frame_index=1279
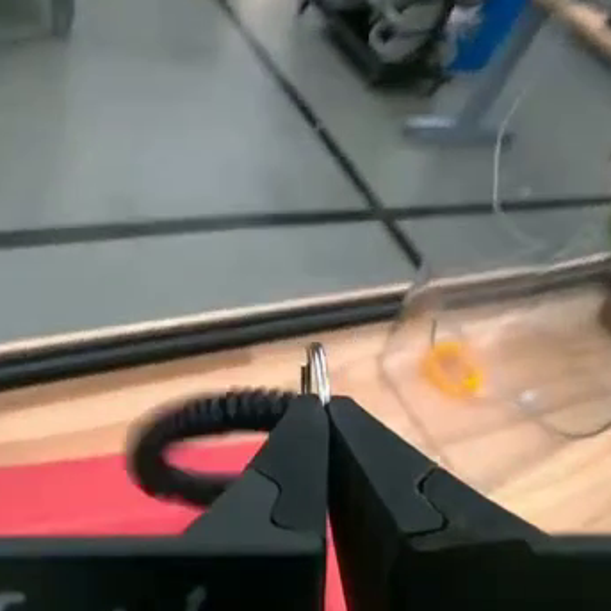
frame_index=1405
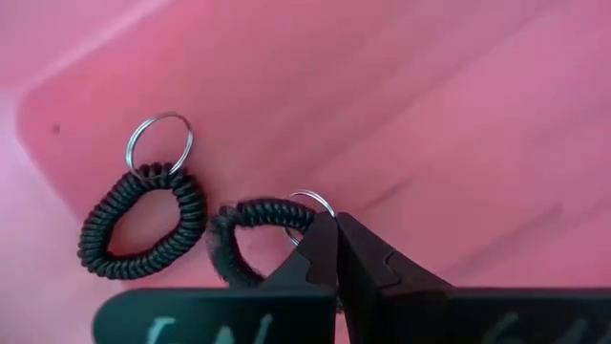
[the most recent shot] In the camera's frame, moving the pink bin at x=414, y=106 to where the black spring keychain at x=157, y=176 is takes 3.5 inches left, 0.9 inches down and 0.2 inches forward.
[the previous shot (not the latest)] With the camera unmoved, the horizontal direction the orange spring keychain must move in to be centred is left.
